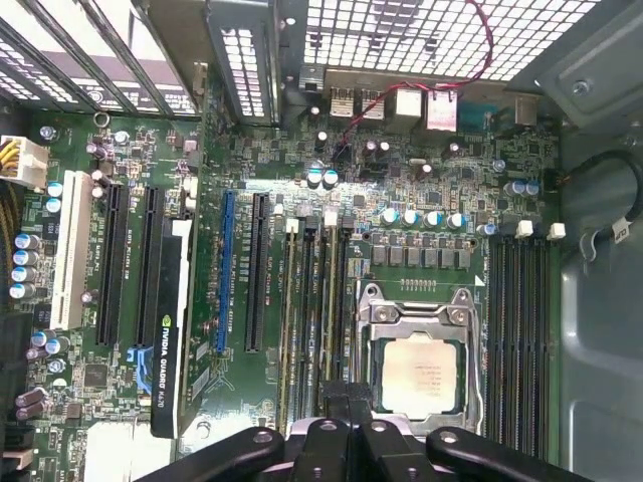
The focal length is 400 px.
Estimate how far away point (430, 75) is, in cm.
21.2
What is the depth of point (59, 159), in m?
0.229
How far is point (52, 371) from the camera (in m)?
0.217
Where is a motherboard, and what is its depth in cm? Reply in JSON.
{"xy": [264, 263], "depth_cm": 23.0}
